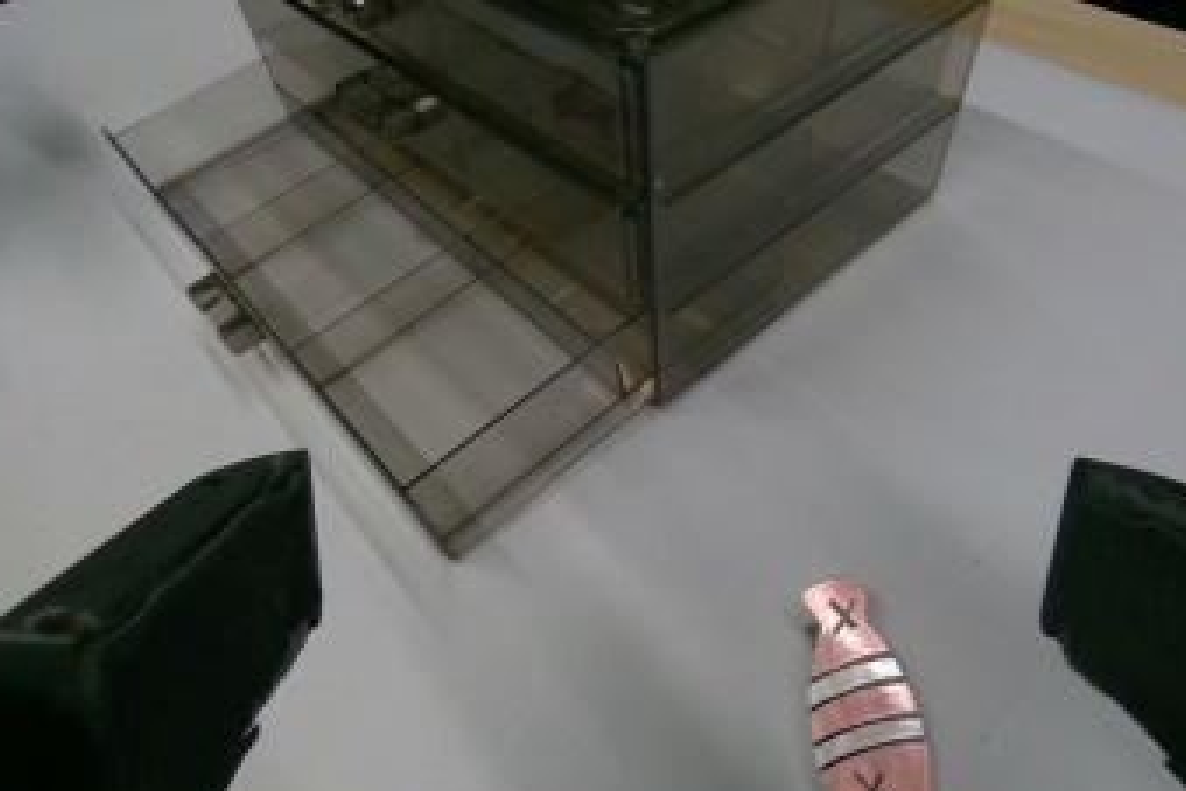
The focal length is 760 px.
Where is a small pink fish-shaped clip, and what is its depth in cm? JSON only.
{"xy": [872, 754], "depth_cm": 15.6}
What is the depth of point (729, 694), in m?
0.169
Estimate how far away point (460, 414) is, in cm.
22.4
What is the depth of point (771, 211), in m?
0.196
